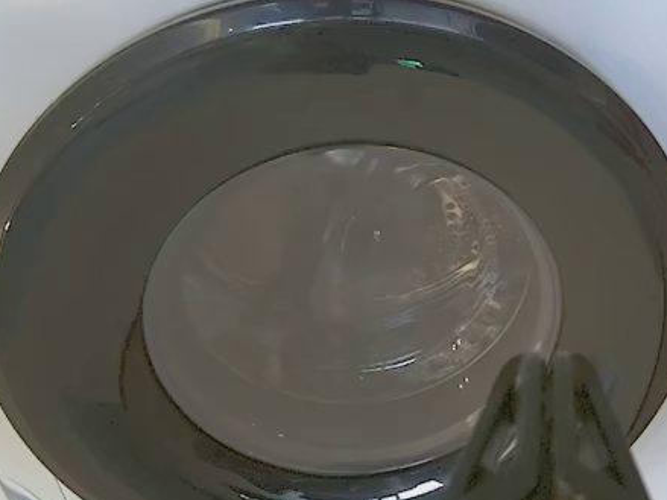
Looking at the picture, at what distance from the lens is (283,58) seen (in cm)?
43.7

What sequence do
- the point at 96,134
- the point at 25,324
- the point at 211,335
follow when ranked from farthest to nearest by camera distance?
the point at 211,335 > the point at 25,324 > the point at 96,134

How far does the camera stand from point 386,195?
53.3 cm

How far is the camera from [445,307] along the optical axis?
1.924 feet

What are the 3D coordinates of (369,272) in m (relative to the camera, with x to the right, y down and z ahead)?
(0.027, 0.017, 0.570)

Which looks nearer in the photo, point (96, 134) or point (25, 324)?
point (96, 134)

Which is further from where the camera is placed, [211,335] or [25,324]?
[211,335]

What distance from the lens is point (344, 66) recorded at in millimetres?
438

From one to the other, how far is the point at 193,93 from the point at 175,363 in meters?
0.222

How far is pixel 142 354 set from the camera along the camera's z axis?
0.572 m

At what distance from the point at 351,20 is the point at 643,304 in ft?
0.962

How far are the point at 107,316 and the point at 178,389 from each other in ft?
0.285

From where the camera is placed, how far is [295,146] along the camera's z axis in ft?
1.560

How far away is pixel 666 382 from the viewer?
22.43 inches

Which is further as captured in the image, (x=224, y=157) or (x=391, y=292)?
(x=391, y=292)

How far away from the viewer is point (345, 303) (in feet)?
1.908

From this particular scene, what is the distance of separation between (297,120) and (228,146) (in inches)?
1.74

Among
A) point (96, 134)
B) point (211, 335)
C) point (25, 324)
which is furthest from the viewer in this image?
point (211, 335)

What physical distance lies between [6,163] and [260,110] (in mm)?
148

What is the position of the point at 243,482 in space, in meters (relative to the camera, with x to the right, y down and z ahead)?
(-0.068, 0.183, 0.628)

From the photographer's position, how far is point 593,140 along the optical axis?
455 millimetres

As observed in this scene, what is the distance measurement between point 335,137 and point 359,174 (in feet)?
0.193

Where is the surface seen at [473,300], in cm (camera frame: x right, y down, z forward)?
(10.6, 3.9, 58.2)
